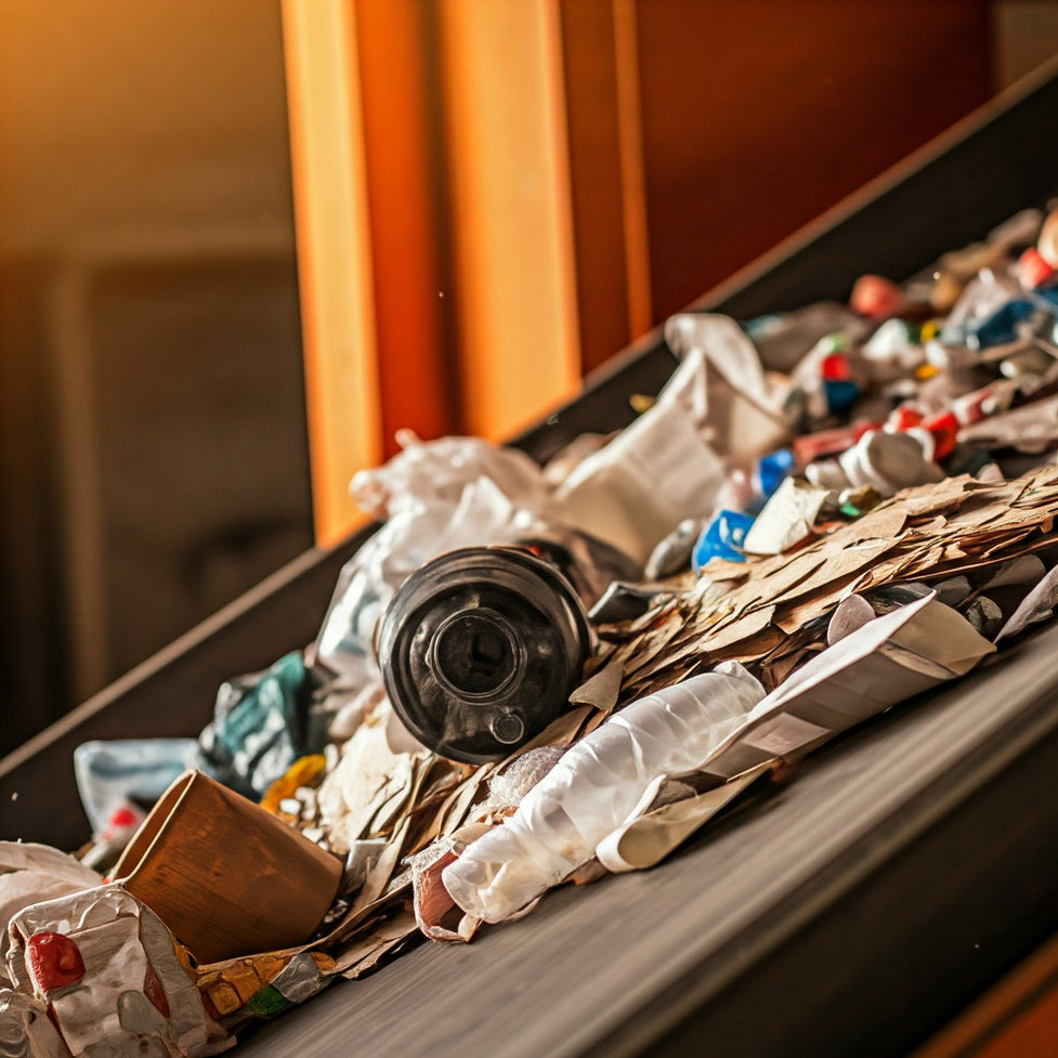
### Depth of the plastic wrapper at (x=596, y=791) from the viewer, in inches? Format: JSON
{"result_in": 32.8}

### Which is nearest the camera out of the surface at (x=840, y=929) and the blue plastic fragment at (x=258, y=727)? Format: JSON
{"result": "surface at (x=840, y=929)"}

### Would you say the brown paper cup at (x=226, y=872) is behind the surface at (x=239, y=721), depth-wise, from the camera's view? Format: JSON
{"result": false}

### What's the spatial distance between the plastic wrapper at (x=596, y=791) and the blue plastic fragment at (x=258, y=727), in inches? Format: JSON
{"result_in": 14.3}

